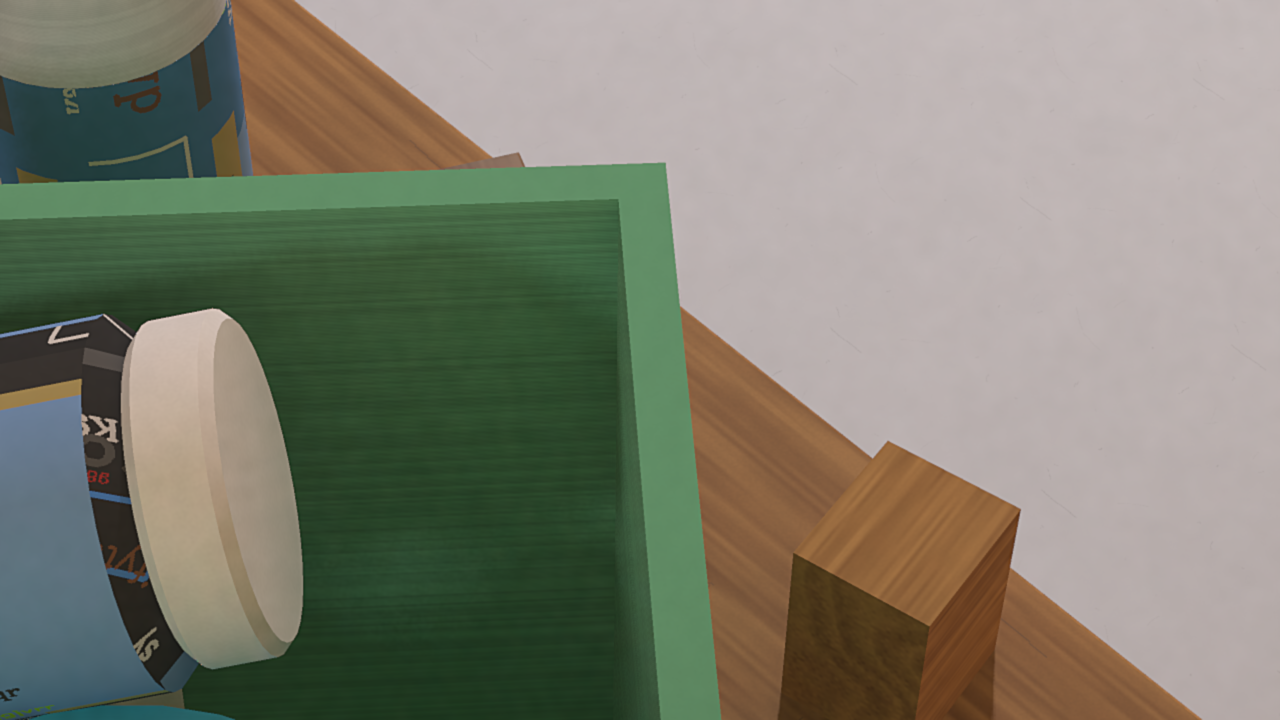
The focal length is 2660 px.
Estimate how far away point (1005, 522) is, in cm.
57.9
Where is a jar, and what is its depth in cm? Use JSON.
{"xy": [139, 511], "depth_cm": 41.3}
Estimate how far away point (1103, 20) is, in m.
2.056
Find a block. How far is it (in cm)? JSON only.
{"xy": [897, 593], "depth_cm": 56.5}
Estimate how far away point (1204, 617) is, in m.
1.667
